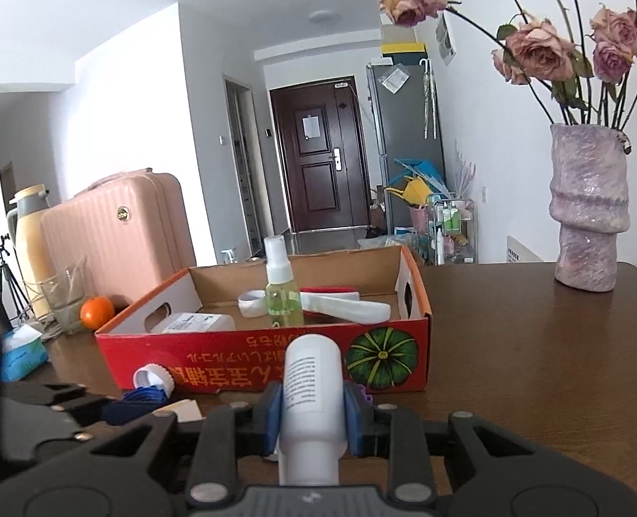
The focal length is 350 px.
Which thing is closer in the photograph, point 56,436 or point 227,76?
point 56,436

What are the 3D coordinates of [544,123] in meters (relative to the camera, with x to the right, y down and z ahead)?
(0.718, -0.465, 0.889)

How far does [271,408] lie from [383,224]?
4.059 metres

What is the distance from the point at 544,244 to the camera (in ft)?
3.328

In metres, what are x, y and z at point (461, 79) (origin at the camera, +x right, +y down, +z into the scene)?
(0.855, -1.124, 1.794)

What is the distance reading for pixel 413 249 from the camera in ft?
8.618

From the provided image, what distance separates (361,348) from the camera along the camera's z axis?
0.266 metres

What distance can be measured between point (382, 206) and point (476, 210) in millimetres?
2075

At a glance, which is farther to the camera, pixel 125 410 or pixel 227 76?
pixel 227 76

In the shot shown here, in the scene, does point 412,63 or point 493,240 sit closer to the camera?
point 493,240

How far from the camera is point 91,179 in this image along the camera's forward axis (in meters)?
2.947

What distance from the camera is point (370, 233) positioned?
4223 mm

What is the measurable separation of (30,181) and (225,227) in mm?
2704

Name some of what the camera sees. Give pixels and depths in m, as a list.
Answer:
- white bottle (310, 386): 0.124 m

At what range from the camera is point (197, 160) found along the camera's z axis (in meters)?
2.777

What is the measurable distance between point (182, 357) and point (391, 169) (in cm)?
292.0

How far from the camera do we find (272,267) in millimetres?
312

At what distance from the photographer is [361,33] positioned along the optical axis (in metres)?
3.880
